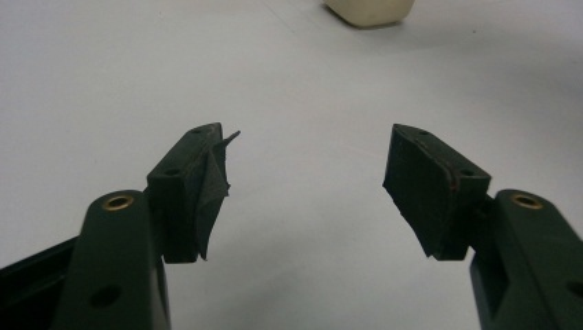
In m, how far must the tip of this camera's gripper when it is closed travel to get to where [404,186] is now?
0.036

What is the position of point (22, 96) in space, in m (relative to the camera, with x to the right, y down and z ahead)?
(-0.174, -0.044, 0.192)

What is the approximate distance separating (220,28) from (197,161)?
0.236 meters

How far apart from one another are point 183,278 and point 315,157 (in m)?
0.099

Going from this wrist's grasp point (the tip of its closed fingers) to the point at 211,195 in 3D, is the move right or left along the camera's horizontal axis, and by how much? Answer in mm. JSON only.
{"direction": "left", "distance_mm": 30}

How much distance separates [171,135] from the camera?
0.184 metres

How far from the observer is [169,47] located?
0.249 meters

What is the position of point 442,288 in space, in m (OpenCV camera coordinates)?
(0.070, 0.058, 0.139)

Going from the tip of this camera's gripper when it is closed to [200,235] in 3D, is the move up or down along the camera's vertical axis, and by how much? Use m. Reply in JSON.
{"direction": "down", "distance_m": 0.025}

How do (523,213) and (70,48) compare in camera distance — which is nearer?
(523,213)

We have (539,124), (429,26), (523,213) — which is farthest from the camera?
(429,26)

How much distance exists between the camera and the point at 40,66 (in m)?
0.215

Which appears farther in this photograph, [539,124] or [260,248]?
[539,124]

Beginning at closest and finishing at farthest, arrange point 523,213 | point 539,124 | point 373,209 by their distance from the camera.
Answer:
point 523,213 → point 373,209 → point 539,124

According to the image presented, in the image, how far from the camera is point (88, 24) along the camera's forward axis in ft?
0.853

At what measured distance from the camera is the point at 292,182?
0.558ft

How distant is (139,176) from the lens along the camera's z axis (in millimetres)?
162

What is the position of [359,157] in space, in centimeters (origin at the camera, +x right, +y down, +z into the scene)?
(4.3, -0.5, 18.8)

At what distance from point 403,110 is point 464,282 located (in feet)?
0.421

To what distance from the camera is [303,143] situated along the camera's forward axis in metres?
0.191

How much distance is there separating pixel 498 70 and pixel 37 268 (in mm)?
351

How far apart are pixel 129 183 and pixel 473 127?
234 mm

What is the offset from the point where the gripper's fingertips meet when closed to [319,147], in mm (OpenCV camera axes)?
(13, -6, 82)

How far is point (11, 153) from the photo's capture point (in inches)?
6.41

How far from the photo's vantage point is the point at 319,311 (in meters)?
0.127

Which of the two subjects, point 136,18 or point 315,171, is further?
point 136,18

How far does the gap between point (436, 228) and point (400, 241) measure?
0.244ft
